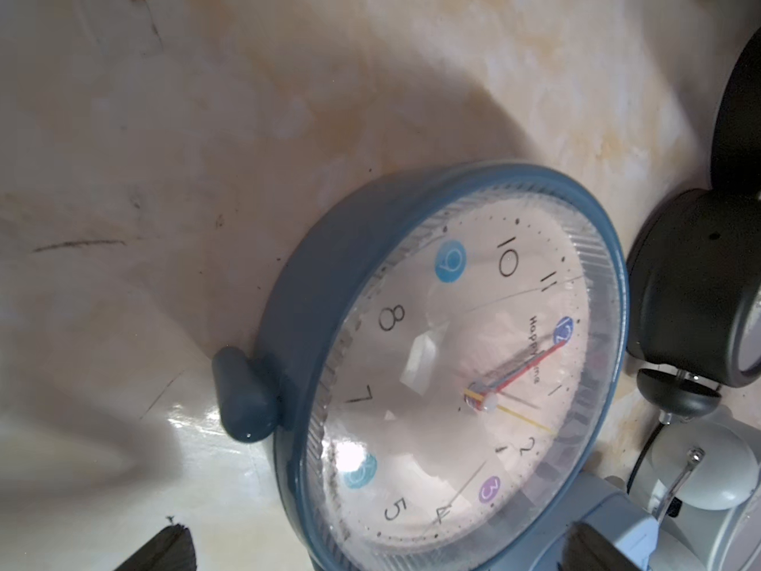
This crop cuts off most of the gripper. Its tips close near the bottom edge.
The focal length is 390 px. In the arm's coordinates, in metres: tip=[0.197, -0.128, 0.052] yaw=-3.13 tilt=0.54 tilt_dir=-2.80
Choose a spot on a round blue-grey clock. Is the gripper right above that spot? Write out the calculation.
Round blue-grey clock: at (426, 380)
Spot straight below the gripper: (353, 520)
Gap right in the image ≈ 0.023 m
Gap up in the image ≈ 0.033 m
Image right, in the arm's axes = (cos(yaw), sin(yaw)) = (cos(-3.13), sin(-3.13)) = (-1.000, -0.012)
Image up, in the arm's axes = (-sin(yaw), cos(yaw)) = (0.012, -1.000)
Move = gap right × image right + gap up × image up = 0.023 × (-1.000, -0.012) + 0.033 × (0.012, -1.000) = (-0.023, -0.033) m
Goal = tip + move = (0.197, -0.128) + (-0.023, -0.033) = (0.174, -0.161) m
Length of the move = √((-0.023)² + (-0.033)²) = 0.040 m
Lined up (within 0.02 m)? 0.040 ≥ 0.02, so no
